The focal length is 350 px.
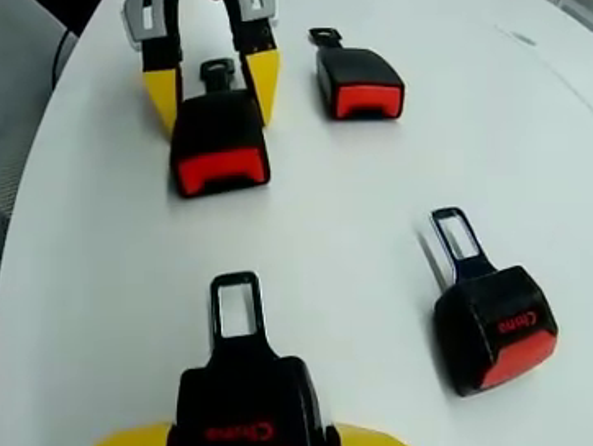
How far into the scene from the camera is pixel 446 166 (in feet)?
0.660

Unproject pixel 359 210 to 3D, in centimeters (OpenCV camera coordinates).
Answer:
(3.3, -0.7, 17.9)

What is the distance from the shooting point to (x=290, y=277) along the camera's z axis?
0.508 ft

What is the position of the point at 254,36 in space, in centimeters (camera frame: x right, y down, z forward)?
(-2.1, -11.9, 19.6)

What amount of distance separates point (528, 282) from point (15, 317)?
0.257m

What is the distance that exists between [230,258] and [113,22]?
1.540ft

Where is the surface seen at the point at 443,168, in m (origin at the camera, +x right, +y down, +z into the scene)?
(0.091, -0.036, 0.200)

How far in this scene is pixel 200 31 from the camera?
335 millimetres

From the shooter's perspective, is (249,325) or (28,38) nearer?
(249,325)

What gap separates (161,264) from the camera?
15.9 cm

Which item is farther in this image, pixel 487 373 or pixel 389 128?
pixel 389 128

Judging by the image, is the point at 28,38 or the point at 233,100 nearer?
the point at 233,100

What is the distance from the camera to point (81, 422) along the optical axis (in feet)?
0.359

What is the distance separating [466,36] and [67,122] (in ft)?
1.450

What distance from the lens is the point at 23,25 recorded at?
30.4 centimetres

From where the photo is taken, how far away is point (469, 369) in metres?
0.116

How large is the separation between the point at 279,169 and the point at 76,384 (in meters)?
0.154

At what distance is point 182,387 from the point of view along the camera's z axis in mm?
109

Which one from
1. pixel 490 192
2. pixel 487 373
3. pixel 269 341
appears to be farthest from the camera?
pixel 490 192

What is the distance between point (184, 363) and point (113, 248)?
0.252 feet

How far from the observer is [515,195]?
0.624 ft

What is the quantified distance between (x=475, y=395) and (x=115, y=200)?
0.214 metres

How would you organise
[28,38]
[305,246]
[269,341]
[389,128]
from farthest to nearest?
1. [28,38]
2. [389,128]
3. [305,246]
4. [269,341]
